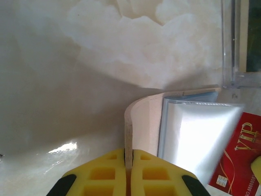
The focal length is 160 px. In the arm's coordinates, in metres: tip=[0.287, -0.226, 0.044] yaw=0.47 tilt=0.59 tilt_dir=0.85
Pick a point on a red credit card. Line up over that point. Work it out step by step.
Red credit card: at (240, 155)
Where the gripper would land: (107, 137)
Offset right in the image ≈ 0.114 m
Offset up in the image ≈ -0.031 m
Image right, in the arm's axes = (cos(yaw), sin(yaw)) = (cos(0.47), sin(0.47)) = (0.892, 0.453)
Image up, in the arm's axes = (-sin(yaw), cos(yaw)) = (-0.453, 0.892)
Move = offset right * image right + offset up * image up = 0.114 * (0.892, 0.453) + (-0.031) * (-0.453, 0.892) = (0.116, 0.024) m
Goal = tip + move = (0.287, -0.226) + (0.116, 0.024) = (0.403, -0.202) m
Distance to move = sqrt(0.116^2 + 0.024^2) = 0.118 m
Lined up to begin with (within 0.02 m)? 0.118 >= 0.02, so no
